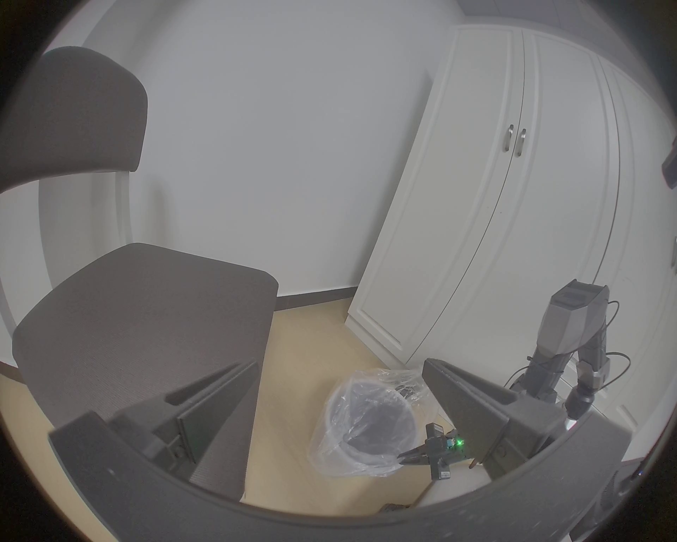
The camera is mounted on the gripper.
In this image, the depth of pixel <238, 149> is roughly 46.7 cm.
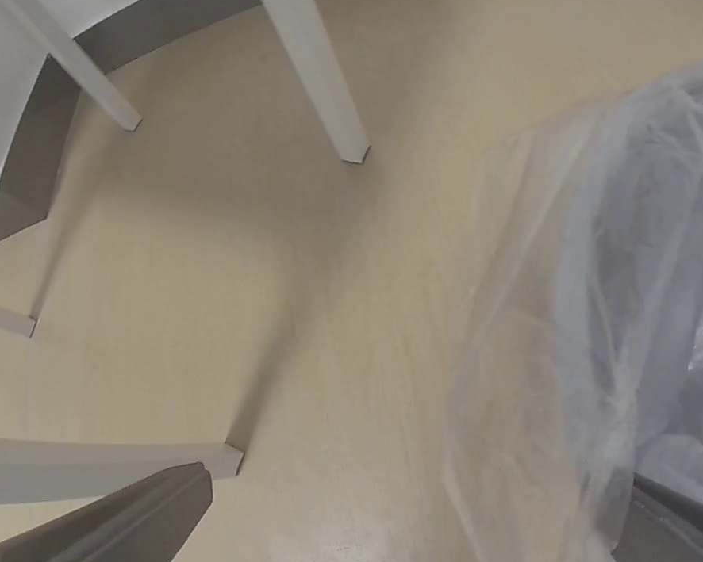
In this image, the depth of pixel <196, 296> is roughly 43.1 cm.
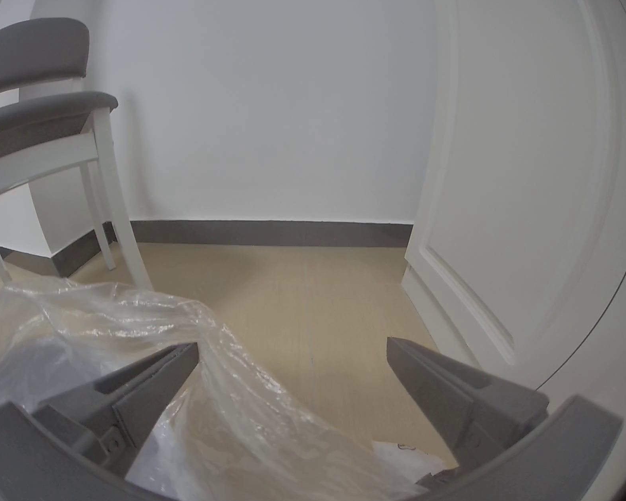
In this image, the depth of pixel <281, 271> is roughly 58.4 cm.
